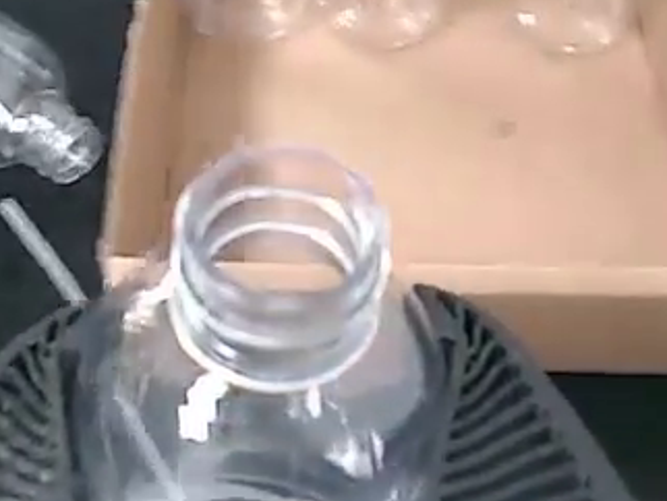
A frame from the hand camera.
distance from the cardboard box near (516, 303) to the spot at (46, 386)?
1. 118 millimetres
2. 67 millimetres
1. 118 millimetres
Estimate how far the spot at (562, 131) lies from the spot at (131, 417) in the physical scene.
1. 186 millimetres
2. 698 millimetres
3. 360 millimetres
1. 186 millimetres
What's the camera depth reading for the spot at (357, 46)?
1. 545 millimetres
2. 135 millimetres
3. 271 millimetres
3. 271 millimetres
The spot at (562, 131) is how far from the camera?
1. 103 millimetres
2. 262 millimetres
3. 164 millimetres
2. 262 millimetres
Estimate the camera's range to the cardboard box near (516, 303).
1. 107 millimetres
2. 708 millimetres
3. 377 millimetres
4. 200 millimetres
4. 200 millimetres
